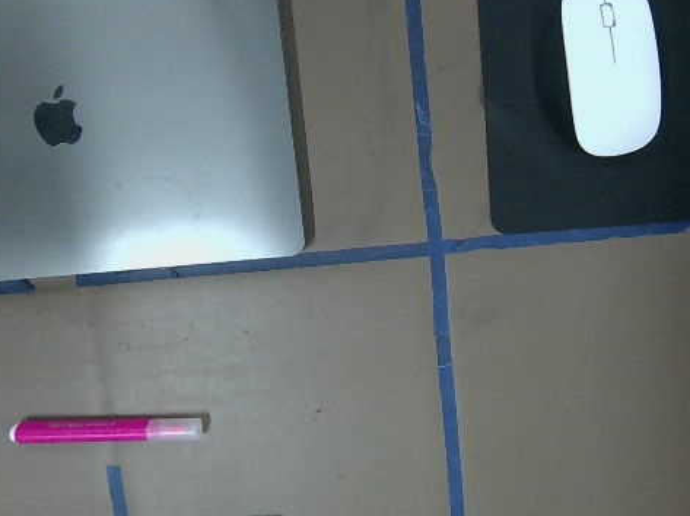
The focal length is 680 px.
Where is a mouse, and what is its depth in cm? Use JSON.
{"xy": [610, 40], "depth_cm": 42.8}
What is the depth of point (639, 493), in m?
0.504
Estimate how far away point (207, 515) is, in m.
0.502
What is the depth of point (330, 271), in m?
0.473
